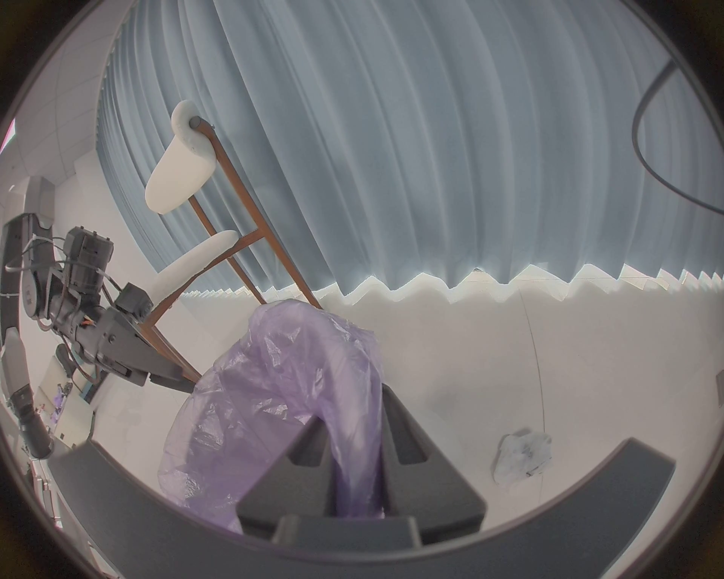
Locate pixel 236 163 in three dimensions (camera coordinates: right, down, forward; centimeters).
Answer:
(-43.9, -44.7, 53.8)

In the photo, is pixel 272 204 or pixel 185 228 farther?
pixel 185 228

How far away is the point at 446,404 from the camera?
363mm

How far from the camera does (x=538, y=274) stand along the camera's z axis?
50.0 cm

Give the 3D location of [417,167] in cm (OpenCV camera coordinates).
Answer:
(14.6, -31.3, 43.6)

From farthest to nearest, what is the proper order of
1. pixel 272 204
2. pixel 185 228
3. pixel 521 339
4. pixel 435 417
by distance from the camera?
1. pixel 185 228
2. pixel 272 204
3. pixel 521 339
4. pixel 435 417

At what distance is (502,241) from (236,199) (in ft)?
3.233

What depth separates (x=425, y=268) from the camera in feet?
2.234

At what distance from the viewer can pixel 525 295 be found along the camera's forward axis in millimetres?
488

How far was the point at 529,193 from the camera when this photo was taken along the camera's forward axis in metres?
0.381

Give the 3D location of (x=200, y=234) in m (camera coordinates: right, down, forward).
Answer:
(-1.027, -0.354, 1.003)

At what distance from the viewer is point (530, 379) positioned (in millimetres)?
320

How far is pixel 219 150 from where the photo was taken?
1.165 ft

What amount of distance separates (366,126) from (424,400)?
693mm

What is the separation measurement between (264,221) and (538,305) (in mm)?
821

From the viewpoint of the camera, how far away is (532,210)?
1.351ft

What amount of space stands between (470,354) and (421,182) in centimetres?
45.7

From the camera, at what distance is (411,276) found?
69.4 centimetres

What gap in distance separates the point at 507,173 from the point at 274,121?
63.2 cm

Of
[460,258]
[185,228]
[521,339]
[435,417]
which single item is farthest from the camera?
[185,228]

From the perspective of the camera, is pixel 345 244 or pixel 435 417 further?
pixel 345 244

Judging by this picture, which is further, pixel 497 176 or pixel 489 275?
pixel 489 275

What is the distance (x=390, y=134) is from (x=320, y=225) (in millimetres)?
354
